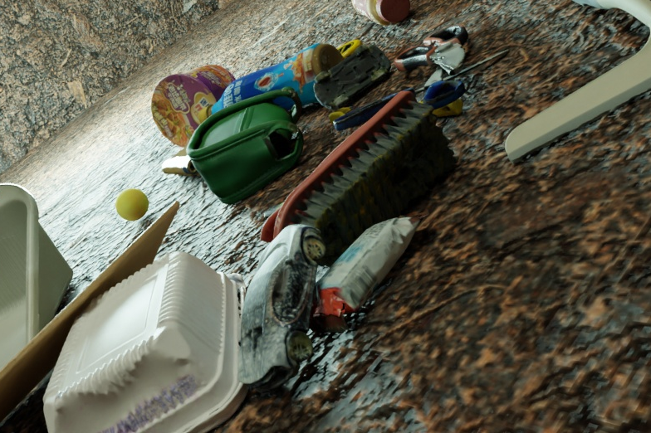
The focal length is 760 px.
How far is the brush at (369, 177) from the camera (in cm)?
53.1
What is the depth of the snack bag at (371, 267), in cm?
46.1
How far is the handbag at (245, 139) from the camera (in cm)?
79.8
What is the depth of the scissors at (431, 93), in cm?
65.0
